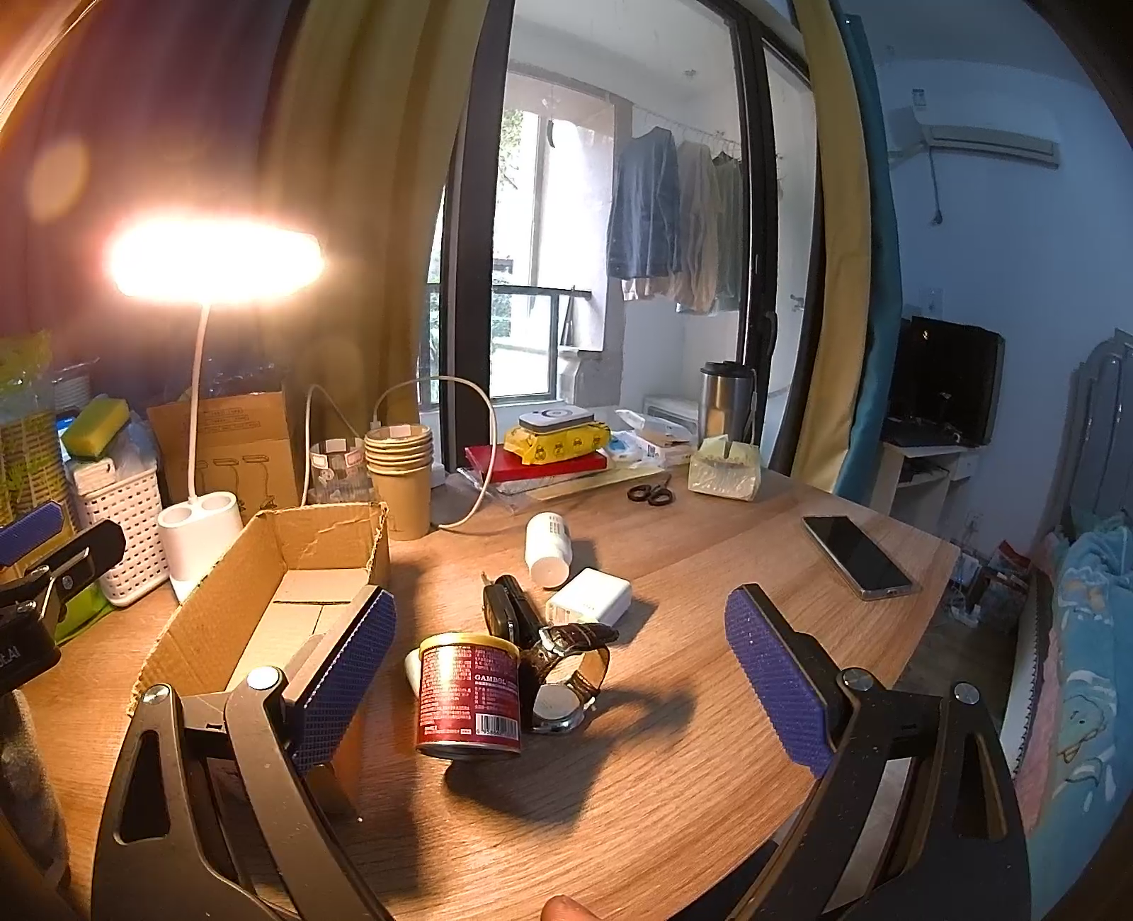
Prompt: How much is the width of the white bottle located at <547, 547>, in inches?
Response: ~1.6 in

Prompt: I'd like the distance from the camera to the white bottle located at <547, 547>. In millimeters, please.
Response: ~372 mm

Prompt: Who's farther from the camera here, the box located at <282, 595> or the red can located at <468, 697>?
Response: The box

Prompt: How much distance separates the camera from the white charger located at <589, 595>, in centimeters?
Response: ~32.6 cm

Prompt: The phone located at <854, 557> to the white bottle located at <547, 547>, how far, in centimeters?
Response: ~32.7 cm

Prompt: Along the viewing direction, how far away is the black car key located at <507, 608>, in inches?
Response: ~11.5 in

